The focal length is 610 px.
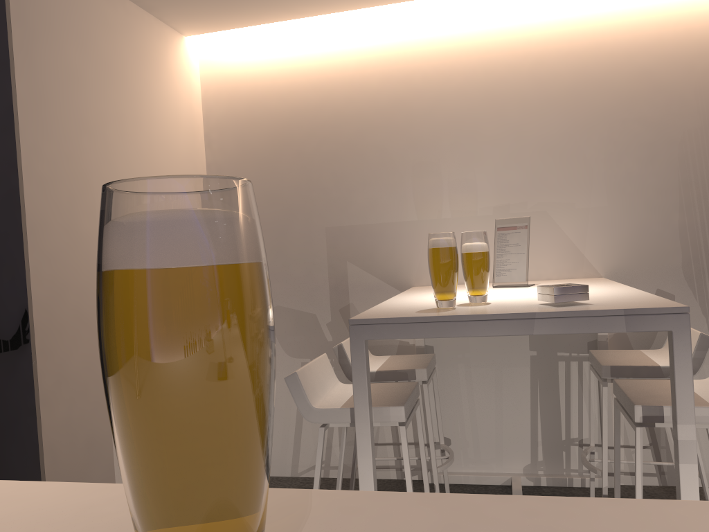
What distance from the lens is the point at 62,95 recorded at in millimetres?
2495

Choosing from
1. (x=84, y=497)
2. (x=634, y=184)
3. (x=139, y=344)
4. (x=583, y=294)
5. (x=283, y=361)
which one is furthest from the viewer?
(x=283, y=361)

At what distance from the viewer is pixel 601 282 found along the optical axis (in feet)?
9.29

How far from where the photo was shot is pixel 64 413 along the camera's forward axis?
7.87 feet

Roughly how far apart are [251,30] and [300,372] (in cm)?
224

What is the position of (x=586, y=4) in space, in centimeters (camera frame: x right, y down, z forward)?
(120, -135, 317)

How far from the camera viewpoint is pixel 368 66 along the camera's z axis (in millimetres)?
3442

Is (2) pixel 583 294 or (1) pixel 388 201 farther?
(1) pixel 388 201

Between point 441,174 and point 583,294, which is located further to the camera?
point 441,174

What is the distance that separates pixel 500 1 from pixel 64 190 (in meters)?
2.37

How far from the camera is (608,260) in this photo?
3188 millimetres

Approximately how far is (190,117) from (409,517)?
134 inches

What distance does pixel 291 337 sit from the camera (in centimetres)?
361

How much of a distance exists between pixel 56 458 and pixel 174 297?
7.80 ft

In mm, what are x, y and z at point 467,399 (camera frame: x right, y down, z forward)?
(623, 734, 3382)

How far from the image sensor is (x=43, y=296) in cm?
233

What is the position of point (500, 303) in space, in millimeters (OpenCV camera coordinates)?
(513, 133, 2161)

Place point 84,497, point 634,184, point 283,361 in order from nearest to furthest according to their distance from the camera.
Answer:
point 84,497 → point 634,184 → point 283,361

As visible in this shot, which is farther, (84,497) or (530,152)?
(530,152)

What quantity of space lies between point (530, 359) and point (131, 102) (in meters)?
2.42

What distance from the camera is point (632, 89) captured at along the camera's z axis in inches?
123

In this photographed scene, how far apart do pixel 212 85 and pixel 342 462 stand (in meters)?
2.32

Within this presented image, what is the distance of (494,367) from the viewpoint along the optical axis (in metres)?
3.34
